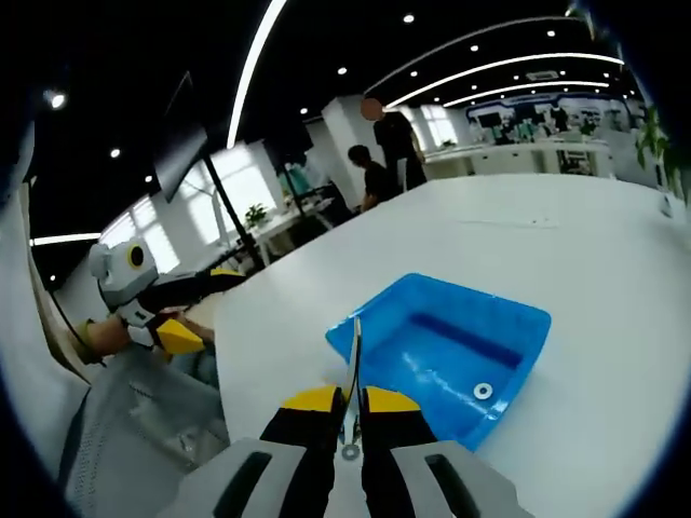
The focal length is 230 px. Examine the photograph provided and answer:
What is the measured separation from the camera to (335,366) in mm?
247

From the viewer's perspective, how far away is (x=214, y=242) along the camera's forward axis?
3.577 meters

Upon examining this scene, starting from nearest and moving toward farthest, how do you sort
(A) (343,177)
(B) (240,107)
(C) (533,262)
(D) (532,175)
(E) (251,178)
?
(C) (533,262), (D) (532,175), (B) (240,107), (E) (251,178), (A) (343,177)

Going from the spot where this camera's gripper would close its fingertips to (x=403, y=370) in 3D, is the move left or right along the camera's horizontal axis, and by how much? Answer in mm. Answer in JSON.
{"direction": "right", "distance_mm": 49}

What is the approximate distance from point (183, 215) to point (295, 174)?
287.4 cm

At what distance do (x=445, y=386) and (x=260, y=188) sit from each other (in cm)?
439.8

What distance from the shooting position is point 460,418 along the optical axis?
0.136 m

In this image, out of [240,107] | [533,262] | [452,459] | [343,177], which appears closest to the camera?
[452,459]

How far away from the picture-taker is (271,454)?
0.048 m

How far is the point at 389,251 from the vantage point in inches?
18.61

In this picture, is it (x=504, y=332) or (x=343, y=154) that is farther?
(x=343, y=154)

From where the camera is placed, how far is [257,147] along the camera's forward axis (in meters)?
3.620

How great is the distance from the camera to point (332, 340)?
0.203 m

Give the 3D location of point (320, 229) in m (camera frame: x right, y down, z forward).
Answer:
(-0.297, -0.504, 2.355)

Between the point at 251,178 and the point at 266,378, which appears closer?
the point at 266,378

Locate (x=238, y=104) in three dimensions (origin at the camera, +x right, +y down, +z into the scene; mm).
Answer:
(-1354, -2128, 1963)

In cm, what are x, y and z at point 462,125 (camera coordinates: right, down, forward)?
(325.9, -433.7, 488.4)

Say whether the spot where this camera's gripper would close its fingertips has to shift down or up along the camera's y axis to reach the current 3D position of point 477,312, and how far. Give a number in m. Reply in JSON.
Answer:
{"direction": "up", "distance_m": 0.030}

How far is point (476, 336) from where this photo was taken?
0.194m

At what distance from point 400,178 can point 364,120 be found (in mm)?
2199

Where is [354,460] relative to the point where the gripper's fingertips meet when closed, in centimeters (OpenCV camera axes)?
(0.1, 8.4, 1.4)

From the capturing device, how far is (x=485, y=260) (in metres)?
0.307

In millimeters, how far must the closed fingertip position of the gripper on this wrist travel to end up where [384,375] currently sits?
94

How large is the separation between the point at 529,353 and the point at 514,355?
0.179ft

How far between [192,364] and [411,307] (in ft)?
2.937

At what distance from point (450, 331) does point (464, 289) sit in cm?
5.3

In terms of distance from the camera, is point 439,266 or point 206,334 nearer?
point 439,266
